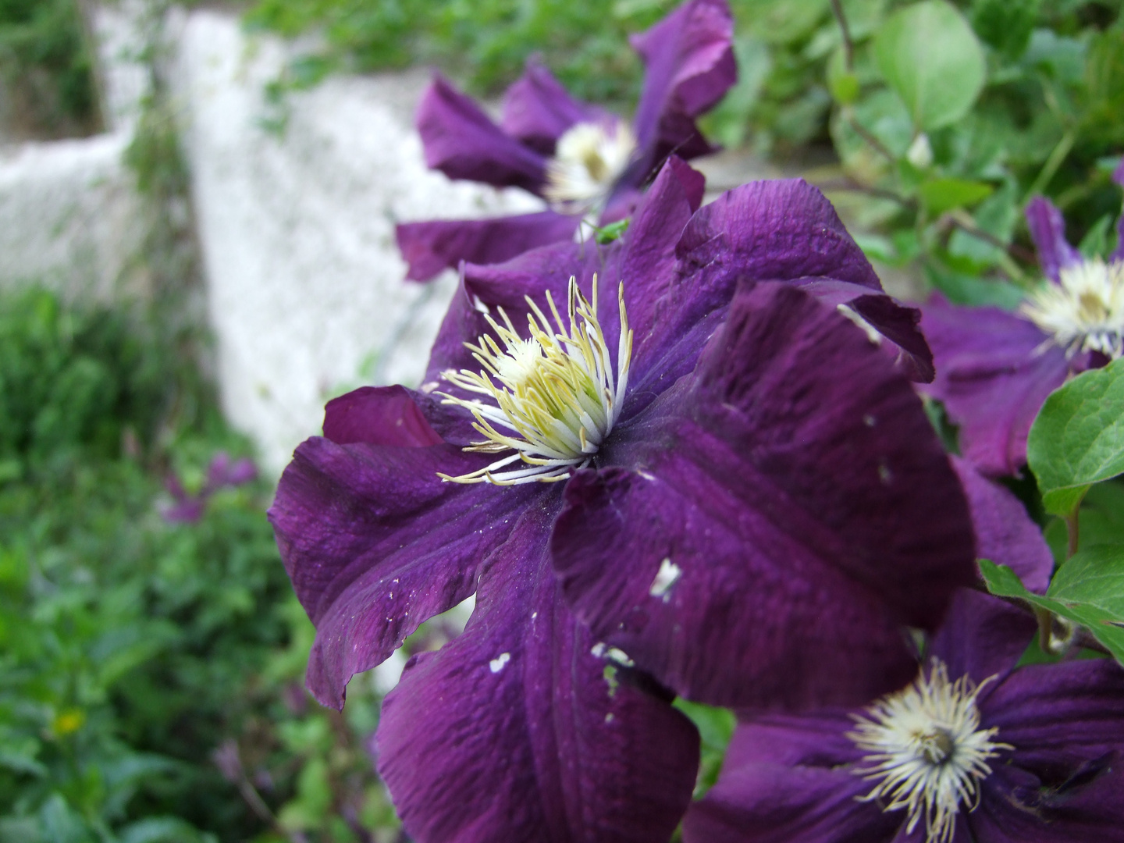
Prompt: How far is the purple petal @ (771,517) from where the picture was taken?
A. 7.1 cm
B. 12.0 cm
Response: B.

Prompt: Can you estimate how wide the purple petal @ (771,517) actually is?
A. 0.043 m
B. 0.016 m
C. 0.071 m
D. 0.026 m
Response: A.

